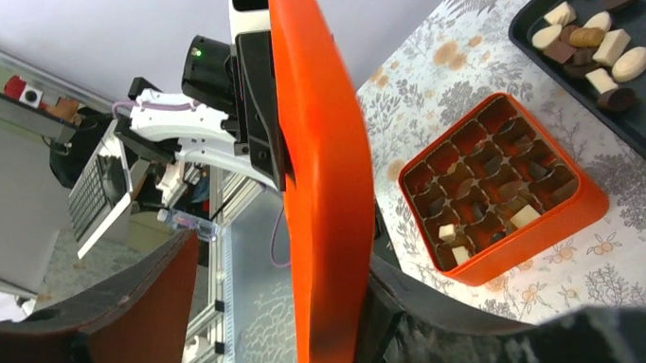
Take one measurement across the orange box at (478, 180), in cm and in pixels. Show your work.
Physical size ≈ 19.1 cm
Endpoints: (441, 136), (538, 252)
Size in the image = √((538 − 441)² + (252 − 136)²) = 151 px
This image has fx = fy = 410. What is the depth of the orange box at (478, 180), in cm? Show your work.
Distance = focal length × physical size ÷ size in the image = 410 × 19.1 ÷ 151 = 51.9 cm
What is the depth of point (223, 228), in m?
1.194
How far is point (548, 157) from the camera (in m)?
0.470
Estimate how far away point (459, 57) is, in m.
0.672
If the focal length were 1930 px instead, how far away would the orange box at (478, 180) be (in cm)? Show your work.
Distance = focal length × physical size ÷ size in the image = 1930 × 19.1 ÷ 151 = 244.1 cm
